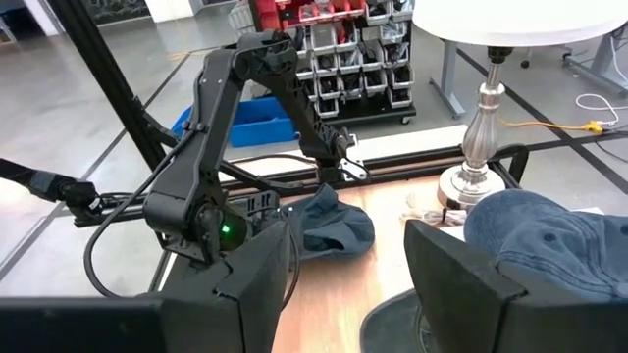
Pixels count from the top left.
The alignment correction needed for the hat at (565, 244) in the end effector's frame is 219 mm to the right and 102 mm down.
